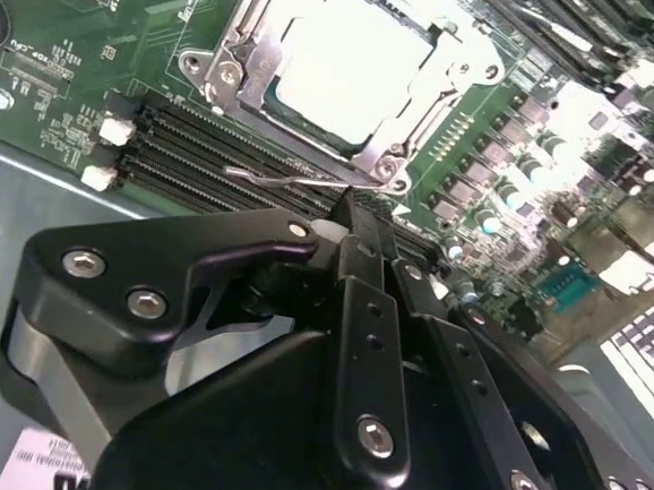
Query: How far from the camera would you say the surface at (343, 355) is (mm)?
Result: around 78 millimeters
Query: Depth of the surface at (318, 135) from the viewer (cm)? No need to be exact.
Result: around 17 centimeters
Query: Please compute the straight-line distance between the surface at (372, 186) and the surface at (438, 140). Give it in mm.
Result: around 33 millimeters
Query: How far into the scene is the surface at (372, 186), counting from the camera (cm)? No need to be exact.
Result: around 19 centimeters
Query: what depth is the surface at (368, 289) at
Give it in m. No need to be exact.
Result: around 0.10 meters
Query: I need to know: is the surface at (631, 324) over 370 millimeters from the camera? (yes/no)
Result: no
